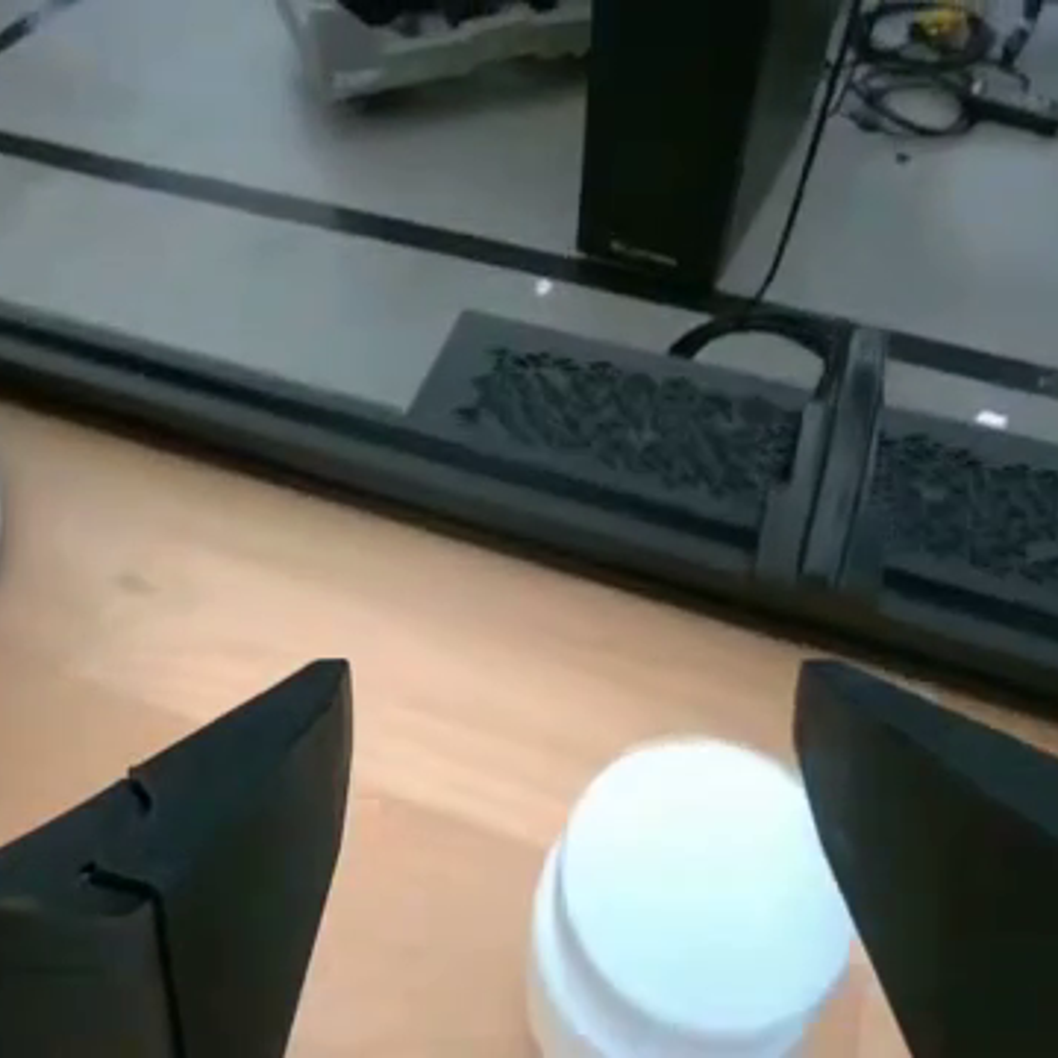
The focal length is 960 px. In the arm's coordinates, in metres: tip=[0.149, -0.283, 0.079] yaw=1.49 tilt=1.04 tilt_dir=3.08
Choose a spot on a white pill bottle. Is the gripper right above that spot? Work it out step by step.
White pill bottle: at (692, 900)
Spot straight below the gripper: (544, 933)
Gap right in the picture ≈ 0.014 m
Gap up in the picture ≈ -0.017 m (as if seen from straight overhead; perspective puts the point's pixel above the landing spot)
Picture right, in the arm's axes = (cos(yaw), sin(yaw)) = (cos(1.49), sin(1.49)) = (0.081, 0.997)
Picture up, in the arm's axes = (-sin(yaw), cos(yaw)) = (-0.997, 0.081)
Move = gap right × picture right + gap up × picture up = 0.014 × (0.081, 0.997) + (-0.017) × (-0.997, 0.081) = (0.018, 0.013) m
New position = tip + move = (0.149, -0.283) + (0.018, 0.013) = (0.167, -0.270) m
Distance to move = √(0.018² + 0.013²) = 0.022 m
Lined up (within 0.02 m)? 0.022 ≥ 0.02, so no
